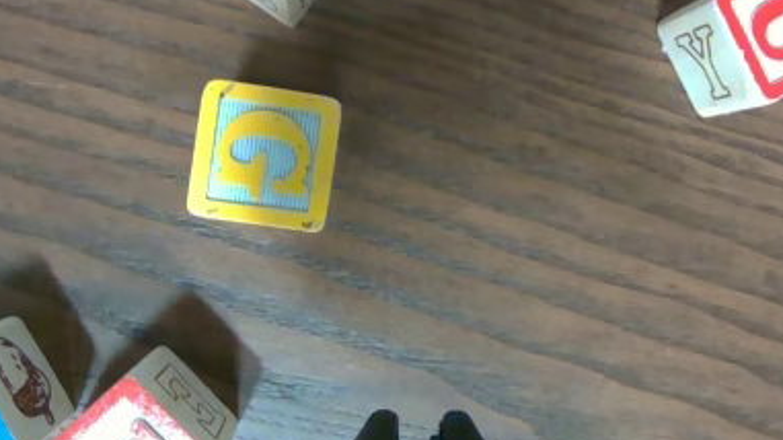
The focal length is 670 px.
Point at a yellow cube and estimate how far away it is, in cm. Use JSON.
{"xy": [268, 128], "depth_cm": 14.5}
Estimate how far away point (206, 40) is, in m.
0.17
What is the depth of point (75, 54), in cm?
16.9
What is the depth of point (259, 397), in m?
0.18
